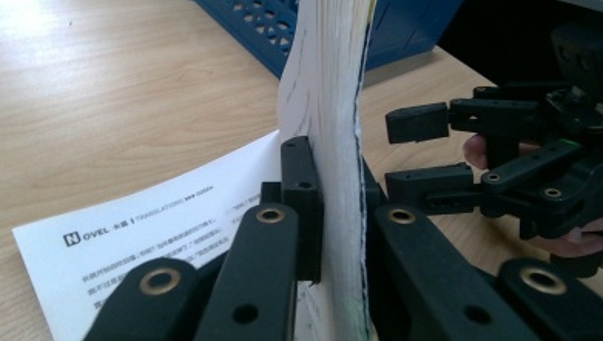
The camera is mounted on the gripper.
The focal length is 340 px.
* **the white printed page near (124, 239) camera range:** 17.1 centimeters
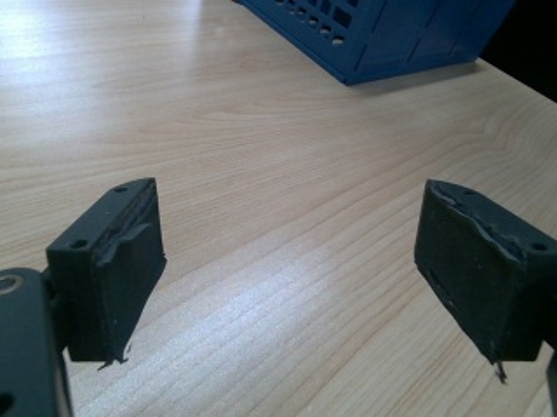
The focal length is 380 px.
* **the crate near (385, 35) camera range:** 33.0 centimeters
